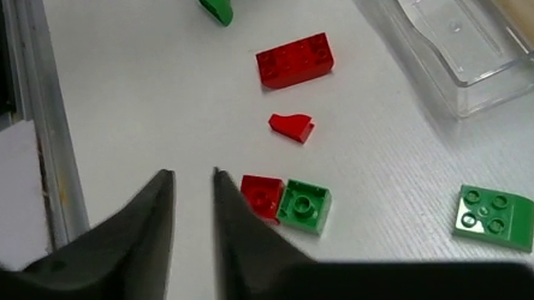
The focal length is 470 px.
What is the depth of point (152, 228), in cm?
11.2
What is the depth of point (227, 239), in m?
0.091
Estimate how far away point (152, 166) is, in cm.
43.4
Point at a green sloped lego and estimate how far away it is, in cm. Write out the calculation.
Location: (497, 216)
Edge pixels: (491, 242), (502, 191)
Size in the image = √((502 − 491)² + (242 − 191)²) = 52 px
Physical size ≈ 3.4 cm
Depth = focal length × physical size ÷ size in the image = 470 × 3.4 ÷ 52 = 30.7 cm
